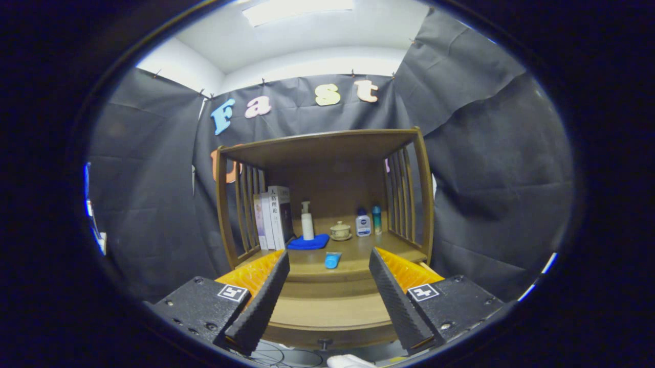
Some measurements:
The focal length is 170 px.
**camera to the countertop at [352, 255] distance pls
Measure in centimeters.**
46.5 centimeters

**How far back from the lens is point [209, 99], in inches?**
40.6 inches

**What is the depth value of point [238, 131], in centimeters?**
102.6 centimeters

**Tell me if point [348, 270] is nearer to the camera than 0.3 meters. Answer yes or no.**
no

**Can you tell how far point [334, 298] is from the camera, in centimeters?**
36.6 centimeters

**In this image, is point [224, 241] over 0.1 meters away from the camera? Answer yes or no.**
yes

